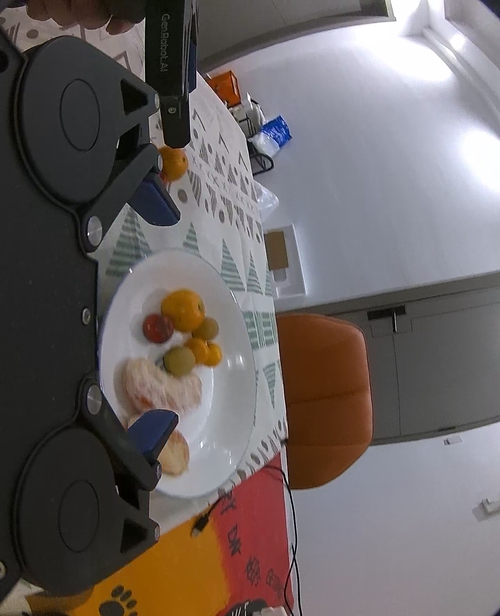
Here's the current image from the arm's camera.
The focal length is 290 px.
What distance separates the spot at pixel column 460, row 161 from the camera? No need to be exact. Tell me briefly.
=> I'd say 4 feet.
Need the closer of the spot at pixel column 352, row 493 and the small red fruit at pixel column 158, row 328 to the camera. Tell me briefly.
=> The small red fruit at pixel column 158, row 328 is closest.
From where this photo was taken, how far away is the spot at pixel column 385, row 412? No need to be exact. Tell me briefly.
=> The spot at pixel column 385, row 412 sits about 5 feet away.
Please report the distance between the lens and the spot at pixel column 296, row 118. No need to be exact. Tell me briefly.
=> Its depth is about 6 feet.
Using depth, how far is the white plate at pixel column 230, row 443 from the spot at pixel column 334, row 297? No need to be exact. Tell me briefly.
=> My estimate is 5 feet.
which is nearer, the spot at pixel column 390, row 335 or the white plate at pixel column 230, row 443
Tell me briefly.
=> Looks like the white plate at pixel column 230, row 443.
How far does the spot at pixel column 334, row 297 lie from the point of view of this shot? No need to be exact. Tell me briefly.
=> 5 feet from the camera.
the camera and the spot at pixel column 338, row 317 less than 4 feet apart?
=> no
